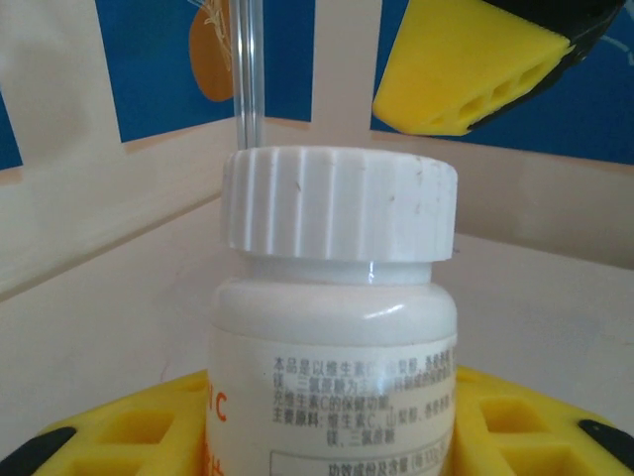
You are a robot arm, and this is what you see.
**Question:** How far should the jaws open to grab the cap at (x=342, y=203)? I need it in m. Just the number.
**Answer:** 0.015

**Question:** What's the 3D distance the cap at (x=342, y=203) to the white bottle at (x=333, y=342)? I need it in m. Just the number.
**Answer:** 0.018

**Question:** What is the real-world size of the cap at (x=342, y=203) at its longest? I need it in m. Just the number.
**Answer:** 0.038

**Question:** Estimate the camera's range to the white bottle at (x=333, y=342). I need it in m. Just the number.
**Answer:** 0.051

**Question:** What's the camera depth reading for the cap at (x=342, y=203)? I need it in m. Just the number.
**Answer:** 0.052

